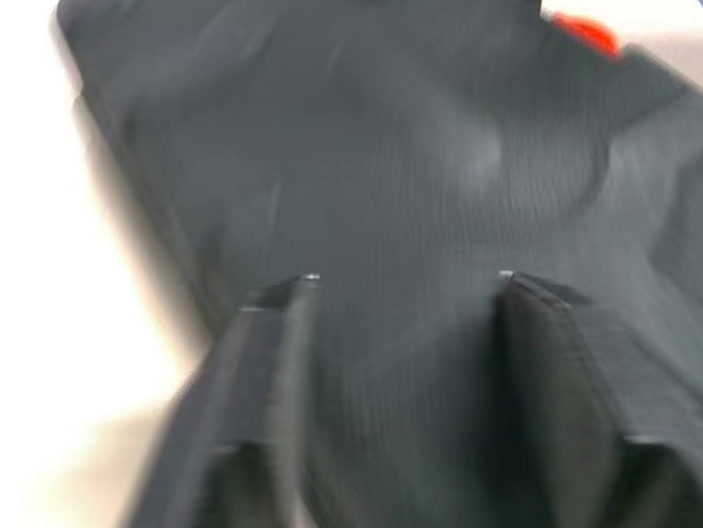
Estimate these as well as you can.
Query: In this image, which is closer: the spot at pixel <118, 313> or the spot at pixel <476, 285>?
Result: spot at pixel <476, 285>
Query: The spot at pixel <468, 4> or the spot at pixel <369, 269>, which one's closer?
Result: spot at pixel <369, 269>
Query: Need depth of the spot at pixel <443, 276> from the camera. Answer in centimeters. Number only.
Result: 10.7
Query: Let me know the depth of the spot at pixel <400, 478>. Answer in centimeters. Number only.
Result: 8.9
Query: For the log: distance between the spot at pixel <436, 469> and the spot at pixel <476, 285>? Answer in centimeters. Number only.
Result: 3.6
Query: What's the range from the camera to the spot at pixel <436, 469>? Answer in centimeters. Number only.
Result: 8.9
